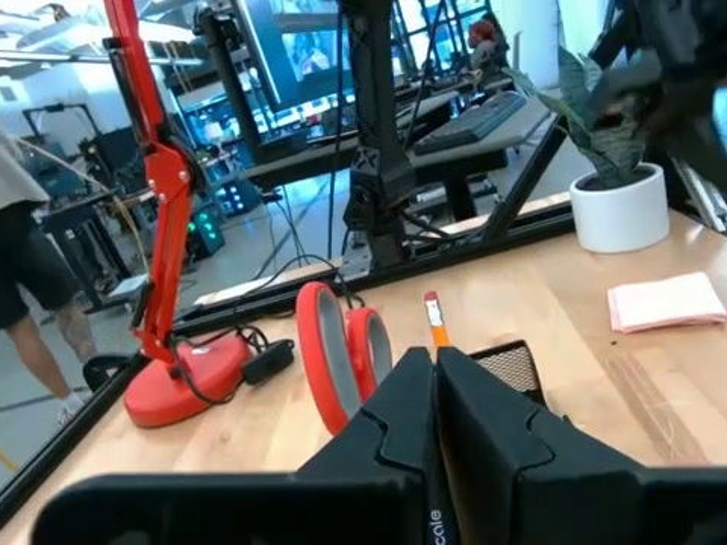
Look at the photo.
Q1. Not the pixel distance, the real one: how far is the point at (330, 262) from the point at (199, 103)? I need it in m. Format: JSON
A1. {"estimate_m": 4.396}

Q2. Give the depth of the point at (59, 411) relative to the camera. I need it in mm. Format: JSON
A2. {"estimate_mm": 2710}

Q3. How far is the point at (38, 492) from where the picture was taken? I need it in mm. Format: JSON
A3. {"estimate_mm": 475}

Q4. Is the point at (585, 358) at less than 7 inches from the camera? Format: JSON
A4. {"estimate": false}

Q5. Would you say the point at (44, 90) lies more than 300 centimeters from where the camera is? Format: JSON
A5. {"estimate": true}

